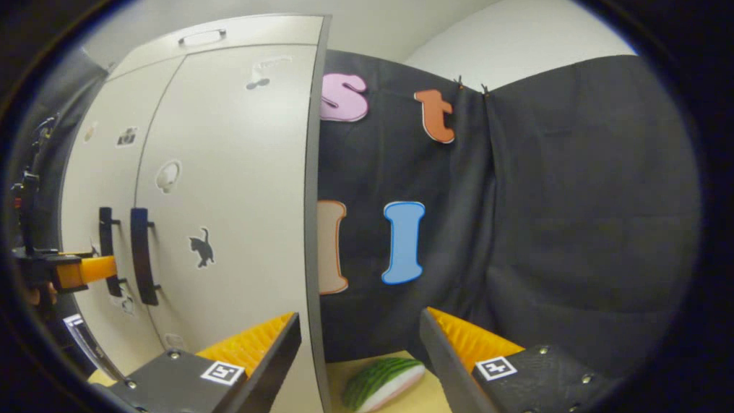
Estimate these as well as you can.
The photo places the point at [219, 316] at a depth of 23.7 centimetres.
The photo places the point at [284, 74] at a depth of 30.5 centimetres.
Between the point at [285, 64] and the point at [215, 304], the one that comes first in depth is the point at [215, 304].
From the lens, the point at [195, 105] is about 25.5 centimetres away.
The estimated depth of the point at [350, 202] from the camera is 73.7 centimetres.
